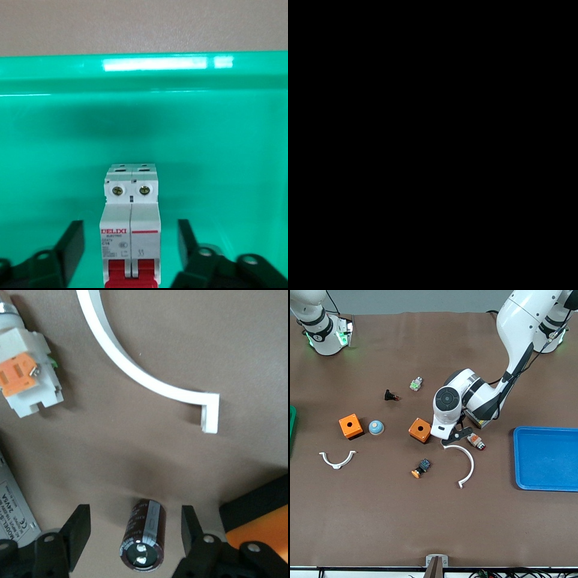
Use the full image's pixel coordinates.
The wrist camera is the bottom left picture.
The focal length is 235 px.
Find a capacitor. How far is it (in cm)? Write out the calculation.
Position in the image: (143, 536)
Edge pixels: (124, 534), (164, 536)
Size in the image = sqrt((164 - 124)^2 + (536 - 534)^2) = 40 px
Real size ≈ 2.8 cm
Distance from the camera = focal length * real size / size in the image = 235 * 2.8 / 40 = 16.4 cm
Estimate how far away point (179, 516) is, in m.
0.197
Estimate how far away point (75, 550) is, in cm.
12.6
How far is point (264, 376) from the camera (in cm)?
15.9
